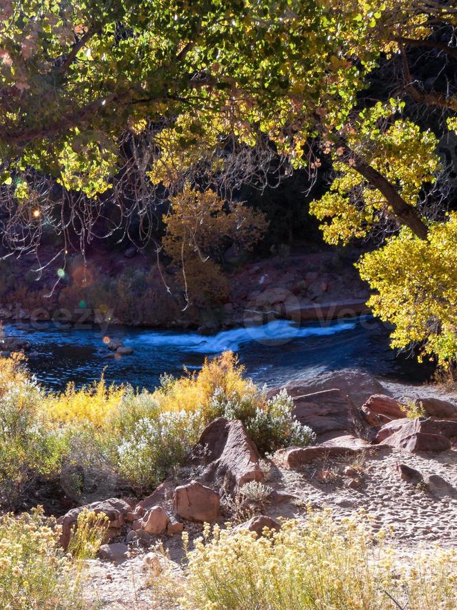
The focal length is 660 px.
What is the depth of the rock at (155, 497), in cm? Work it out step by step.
Edges: (139, 507), (172, 480)
Physical size: about 37.5 cm
Size in the image = sqrt((172 - 139)^2 + (507 - 480)^2) = 43 px
Depth = focal length * physical size / size in the image = 660 * 37.5 / 43 = 575.6 cm
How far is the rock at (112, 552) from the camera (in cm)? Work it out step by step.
Edges: (98, 553), (128, 553)
Physical size: about 23.0 cm
Size in the image = 128 - 98 = 30 px
Depth = focal length * physical size / size in the image = 660 * 23.0 / 30 = 506.0 cm
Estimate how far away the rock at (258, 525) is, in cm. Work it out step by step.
Edges: (236, 531), (277, 520)
Physical size: about 28.9 cm
Size in the image = sqrt((277 - 236)^2 + (531 - 520)^2) = 42 px
Depth = focal length * physical size / size in the image = 660 * 28.9 / 42 = 454.1 cm
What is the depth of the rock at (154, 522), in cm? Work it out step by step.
Edges: (154, 506), (154, 536)
Physical size: about 24.0 cm
Size in the image = 536 - 506 = 30 px
Depth = focal length * physical size / size in the image = 660 * 24.0 / 30 = 528.0 cm
